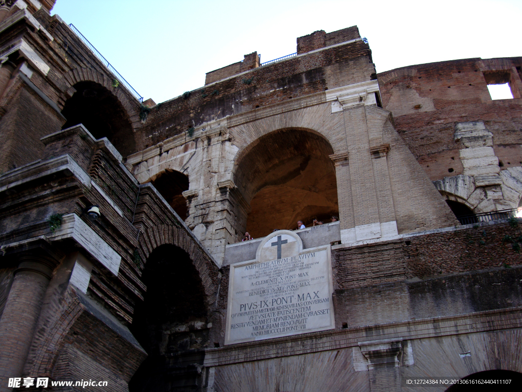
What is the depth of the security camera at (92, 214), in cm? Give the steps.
Edges: (90, 206), (96, 219)
Physical size ≈ 18.4 cm
Size in pixels = √((96 - 90)² + (219 - 206)²) = 14 px
Focal length ≈ 520 px
Distance = focal length · physical size / size in pixels = 520 · 18.4 / 14 = 683.4 cm
